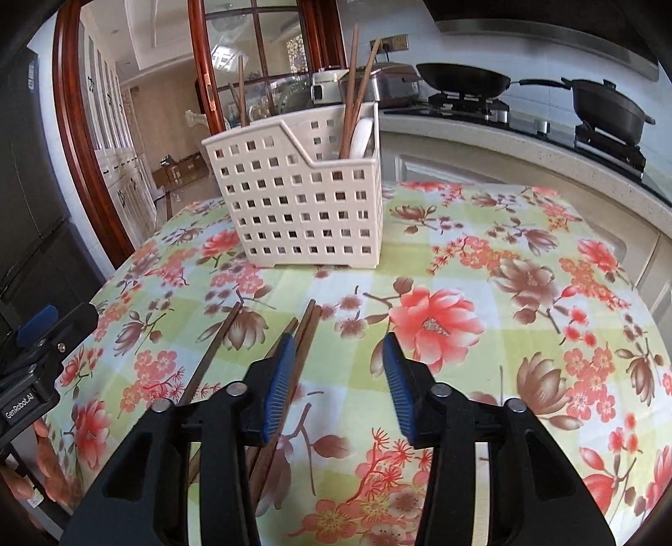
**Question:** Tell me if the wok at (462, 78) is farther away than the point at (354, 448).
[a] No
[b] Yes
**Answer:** b

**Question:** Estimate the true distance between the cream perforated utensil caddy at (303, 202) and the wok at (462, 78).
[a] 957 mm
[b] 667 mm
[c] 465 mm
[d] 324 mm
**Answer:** b

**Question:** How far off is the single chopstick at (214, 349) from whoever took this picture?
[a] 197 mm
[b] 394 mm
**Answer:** a

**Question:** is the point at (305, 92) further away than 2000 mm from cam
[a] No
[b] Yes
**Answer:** a

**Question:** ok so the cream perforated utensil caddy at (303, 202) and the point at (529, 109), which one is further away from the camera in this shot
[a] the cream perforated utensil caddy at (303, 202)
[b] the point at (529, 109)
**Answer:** b

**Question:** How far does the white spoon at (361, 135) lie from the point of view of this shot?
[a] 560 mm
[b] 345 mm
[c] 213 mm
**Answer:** c

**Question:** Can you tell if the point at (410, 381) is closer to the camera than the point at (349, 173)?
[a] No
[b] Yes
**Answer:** b

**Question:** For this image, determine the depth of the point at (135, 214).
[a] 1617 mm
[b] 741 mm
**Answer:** a

